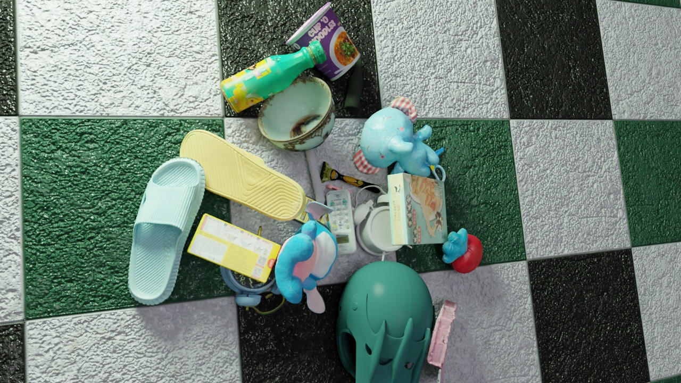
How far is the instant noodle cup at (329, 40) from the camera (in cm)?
101.6
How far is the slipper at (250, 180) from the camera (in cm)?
93.8
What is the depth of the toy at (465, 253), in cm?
108.8
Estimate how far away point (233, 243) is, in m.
0.876
